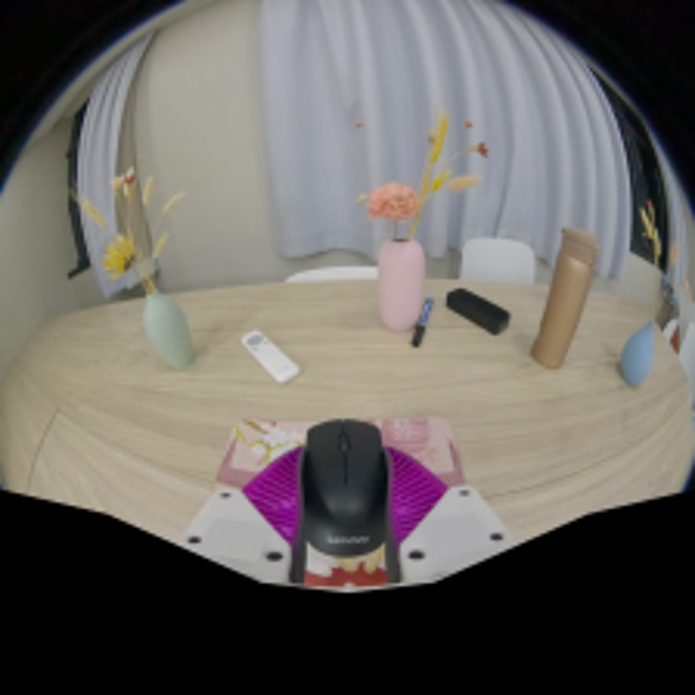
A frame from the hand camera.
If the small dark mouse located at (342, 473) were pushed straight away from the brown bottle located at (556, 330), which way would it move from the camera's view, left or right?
left
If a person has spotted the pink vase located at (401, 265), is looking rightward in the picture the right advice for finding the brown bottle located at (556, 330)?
yes
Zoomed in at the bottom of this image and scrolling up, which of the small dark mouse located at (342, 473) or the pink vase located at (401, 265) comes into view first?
the small dark mouse
